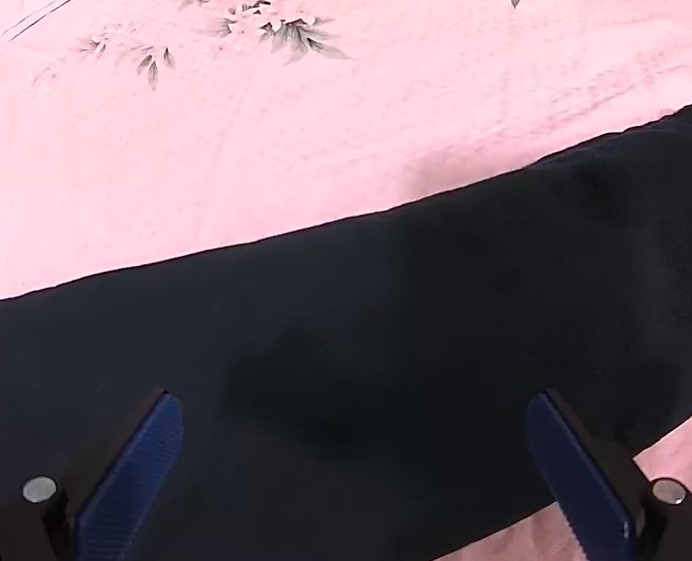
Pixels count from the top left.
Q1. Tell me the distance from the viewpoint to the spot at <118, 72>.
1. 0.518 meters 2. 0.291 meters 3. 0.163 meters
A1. 2

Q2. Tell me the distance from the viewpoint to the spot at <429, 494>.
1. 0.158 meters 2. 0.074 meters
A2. 1

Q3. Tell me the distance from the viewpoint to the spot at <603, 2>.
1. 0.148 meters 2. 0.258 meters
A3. 2

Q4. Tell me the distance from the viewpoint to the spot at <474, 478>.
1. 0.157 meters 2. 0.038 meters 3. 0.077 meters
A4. 1

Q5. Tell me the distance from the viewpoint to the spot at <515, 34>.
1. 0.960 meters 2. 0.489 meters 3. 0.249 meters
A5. 3

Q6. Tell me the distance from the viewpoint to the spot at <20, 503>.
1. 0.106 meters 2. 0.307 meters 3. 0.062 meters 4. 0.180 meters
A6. 3

